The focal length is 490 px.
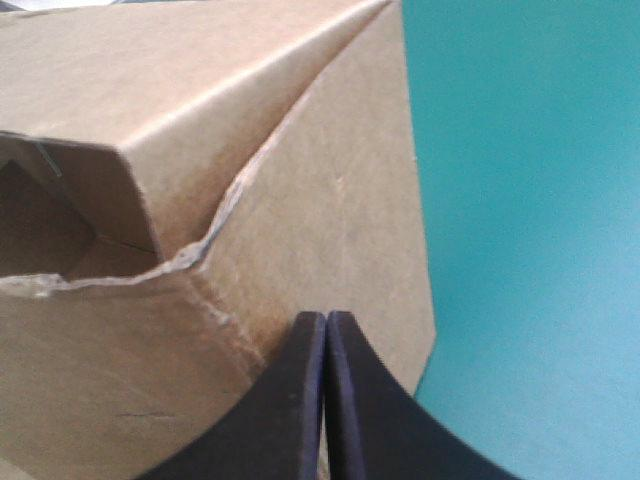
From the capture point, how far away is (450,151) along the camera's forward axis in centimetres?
33.3

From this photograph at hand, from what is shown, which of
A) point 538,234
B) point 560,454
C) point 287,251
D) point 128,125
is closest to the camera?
point 128,125

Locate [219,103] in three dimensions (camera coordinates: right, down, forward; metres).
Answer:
(-0.020, -0.023, 0.100)

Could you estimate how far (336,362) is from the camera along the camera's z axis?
0.307ft

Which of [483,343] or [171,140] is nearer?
[171,140]

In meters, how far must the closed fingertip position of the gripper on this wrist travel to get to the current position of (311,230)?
0.029

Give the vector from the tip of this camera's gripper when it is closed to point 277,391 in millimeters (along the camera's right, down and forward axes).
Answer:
(-8, -3, -40)

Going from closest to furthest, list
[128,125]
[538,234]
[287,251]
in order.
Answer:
1. [128,125]
2. [287,251]
3. [538,234]

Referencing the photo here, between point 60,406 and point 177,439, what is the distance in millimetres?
37

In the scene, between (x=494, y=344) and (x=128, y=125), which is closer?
(x=128, y=125)

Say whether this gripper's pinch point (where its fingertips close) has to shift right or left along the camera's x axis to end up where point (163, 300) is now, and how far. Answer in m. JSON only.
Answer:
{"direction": "left", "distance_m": 0.030}

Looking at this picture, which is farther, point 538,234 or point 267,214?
point 538,234

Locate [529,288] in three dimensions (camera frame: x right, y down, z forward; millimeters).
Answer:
(111, 38, 262)

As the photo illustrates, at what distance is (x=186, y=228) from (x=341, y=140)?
50 mm

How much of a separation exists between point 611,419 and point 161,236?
0.710ft

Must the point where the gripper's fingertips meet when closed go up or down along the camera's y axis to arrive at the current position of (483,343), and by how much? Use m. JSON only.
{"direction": "down", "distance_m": 0.032}

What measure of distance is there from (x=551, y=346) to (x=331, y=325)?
0.177 m

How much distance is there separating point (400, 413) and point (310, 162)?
6.2cm

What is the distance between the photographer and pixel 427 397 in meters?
0.245

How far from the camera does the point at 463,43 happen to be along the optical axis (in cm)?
39.5

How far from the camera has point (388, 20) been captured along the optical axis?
14.1 centimetres

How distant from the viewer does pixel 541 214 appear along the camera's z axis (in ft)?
0.938

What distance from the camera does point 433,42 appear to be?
1.336 feet

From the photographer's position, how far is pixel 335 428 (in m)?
0.089

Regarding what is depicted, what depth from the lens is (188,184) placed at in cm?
9.8

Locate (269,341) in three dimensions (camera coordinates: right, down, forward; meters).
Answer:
(-0.011, 0.028, 0.109)

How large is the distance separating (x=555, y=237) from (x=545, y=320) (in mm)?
50
